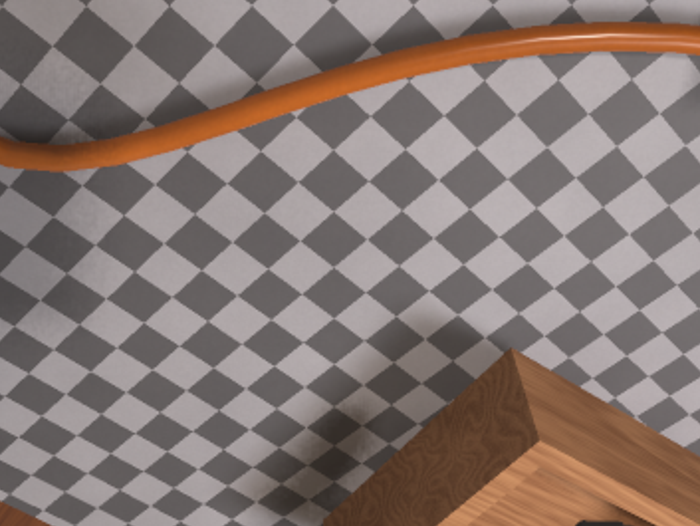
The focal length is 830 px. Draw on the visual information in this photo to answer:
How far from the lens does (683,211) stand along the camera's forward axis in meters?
0.181

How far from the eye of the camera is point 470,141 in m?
0.169

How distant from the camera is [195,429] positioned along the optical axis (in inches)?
8.39

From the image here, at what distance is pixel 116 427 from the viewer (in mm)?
211

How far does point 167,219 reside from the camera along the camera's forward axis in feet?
0.577

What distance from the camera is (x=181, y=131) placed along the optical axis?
159 mm

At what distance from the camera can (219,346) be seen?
7.76 inches

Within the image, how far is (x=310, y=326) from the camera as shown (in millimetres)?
195

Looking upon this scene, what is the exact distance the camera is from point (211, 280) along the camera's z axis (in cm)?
18.6
